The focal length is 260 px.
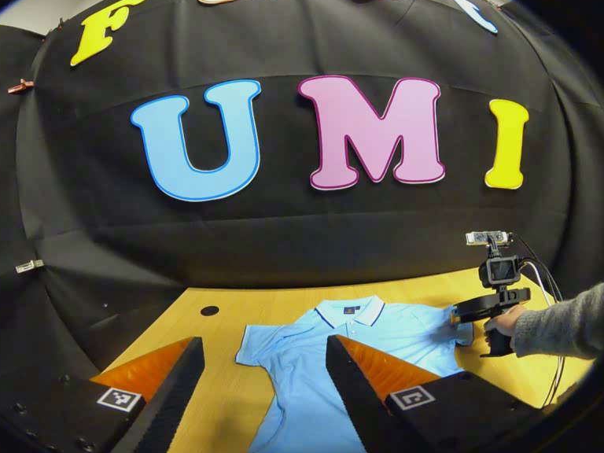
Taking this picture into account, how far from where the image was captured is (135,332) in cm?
64.9

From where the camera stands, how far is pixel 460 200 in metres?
0.565

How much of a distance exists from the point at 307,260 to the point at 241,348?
30.8 centimetres

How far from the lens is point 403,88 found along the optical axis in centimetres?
47.3

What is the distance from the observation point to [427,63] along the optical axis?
17.53 inches

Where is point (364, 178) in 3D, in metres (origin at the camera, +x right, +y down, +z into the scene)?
(0.147, -0.123, 0.562)

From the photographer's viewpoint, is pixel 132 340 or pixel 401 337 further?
pixel 132 340

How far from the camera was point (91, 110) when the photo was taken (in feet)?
1.444

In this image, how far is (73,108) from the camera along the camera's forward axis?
42.4 cm

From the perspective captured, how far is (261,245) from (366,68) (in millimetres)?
569

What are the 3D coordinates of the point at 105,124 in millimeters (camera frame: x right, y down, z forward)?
(-504, -314, 462)

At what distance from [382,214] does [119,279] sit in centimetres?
79.9

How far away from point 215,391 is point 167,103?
2.291ft

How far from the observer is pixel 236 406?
0.299 metres

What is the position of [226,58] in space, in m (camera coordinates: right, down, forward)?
(-0.154, -0.443, 0.440)

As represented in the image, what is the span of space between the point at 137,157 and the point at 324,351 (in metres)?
0.677

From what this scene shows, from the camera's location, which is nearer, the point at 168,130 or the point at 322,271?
the point at 168,130

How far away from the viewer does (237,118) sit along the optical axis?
1.619ft

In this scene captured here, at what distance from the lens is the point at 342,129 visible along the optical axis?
51.2cm

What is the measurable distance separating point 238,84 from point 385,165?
0.390 metres

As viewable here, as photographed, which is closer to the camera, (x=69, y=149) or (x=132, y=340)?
(x=69, y=149)
